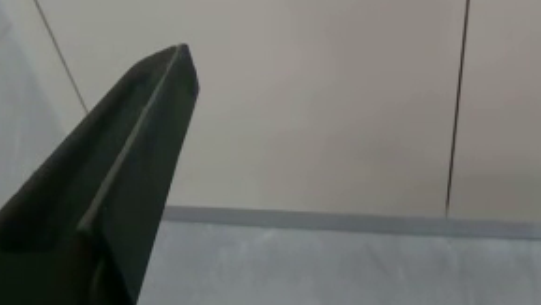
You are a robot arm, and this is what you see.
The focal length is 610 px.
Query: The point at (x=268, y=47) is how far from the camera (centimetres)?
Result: 55.7
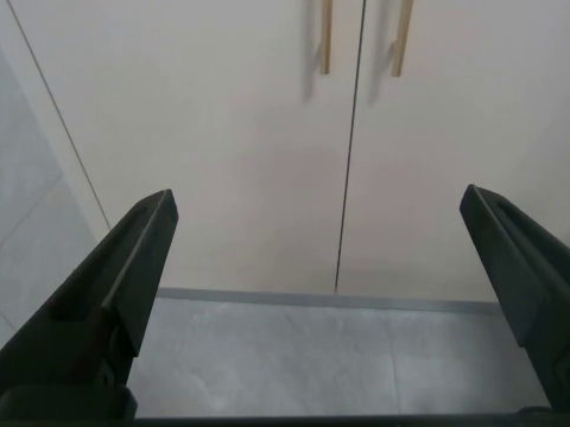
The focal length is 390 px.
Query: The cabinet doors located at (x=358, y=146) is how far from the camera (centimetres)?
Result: 50.1
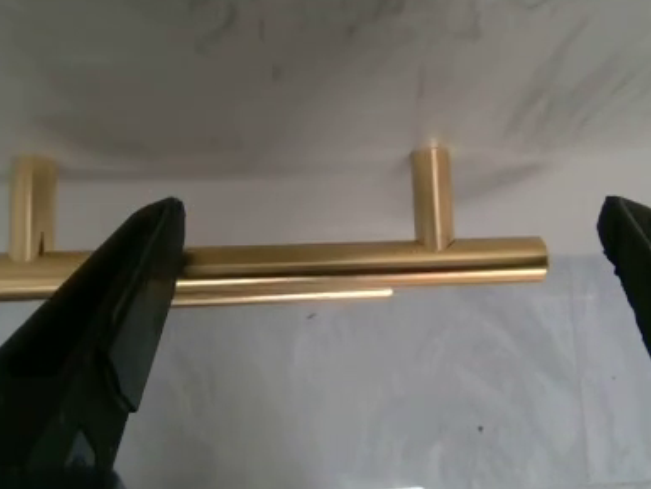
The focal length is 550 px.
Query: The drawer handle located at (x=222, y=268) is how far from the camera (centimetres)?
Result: 15.1
